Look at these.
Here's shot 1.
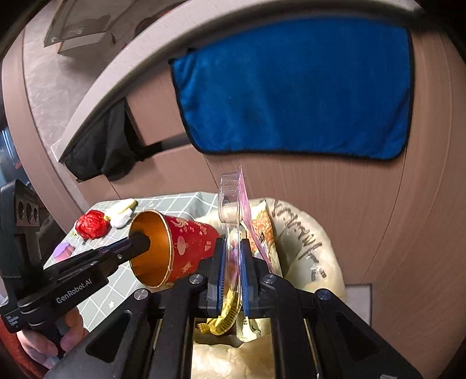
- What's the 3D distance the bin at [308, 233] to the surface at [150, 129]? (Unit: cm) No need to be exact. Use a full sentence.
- The actual distance between the bin at [308, 233] and the surface at [150, 129] is close to 34 cm.
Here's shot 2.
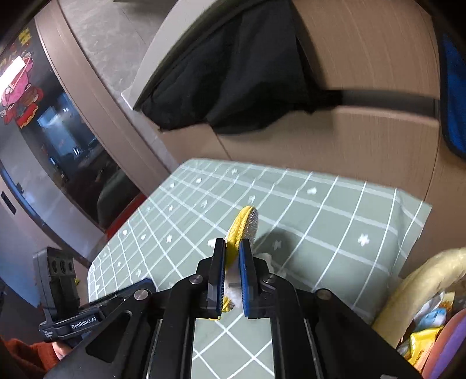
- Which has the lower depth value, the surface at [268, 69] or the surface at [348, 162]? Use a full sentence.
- Between the surface at [348, 162] and the surface at [268, 69], the nearer to the camera turns out to be the surface at [268, 69].
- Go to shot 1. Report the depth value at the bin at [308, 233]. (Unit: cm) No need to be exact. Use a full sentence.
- The distance from the camera to the bin at [308, 233] is 19 cm.
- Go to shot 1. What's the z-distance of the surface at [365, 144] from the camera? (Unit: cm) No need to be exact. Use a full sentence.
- The z-distance from the camera to the surface at [365, 144] is 20 cm.
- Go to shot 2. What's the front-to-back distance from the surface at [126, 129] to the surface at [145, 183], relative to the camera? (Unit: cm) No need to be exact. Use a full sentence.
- Relative to the camera, the surface at [145, 183] is deeper than the surface at [126, 129] by 15 cm.
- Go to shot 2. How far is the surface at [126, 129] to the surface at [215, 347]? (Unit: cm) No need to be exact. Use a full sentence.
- The actual distance between the surface at [126, 129] and the surface at [215, 347] is close to 84 cm.
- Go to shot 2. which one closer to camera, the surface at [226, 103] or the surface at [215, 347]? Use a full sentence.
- Comparing the surface at [226, 103] and the surface at [215, 347], the smaller distance from the camera belongs to the surface at [215, 347].
